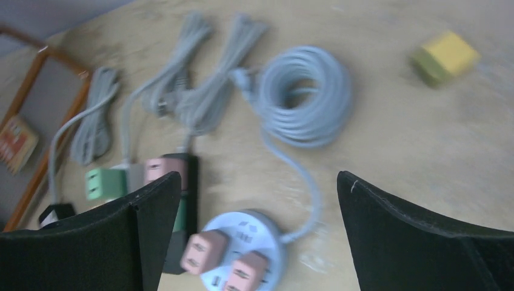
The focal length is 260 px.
Prompt: Would reaching the white power strip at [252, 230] require the gripper fingertips to move farther than 43 centimeters in a straight line?
Response: Nope.

Prompt: To get to the white power strip, must the green plug at [106, 180] move right or left in the picture?
Response: Right.

Prompt: quick one: does the green plug at [106, 180] move right or left to get to the pink plug at [248, 267]?
Response: Right.

Prompt: I need the image direction: is the green plug at [106, 180] up or down from the white power strip in this shot?
Response: Up.

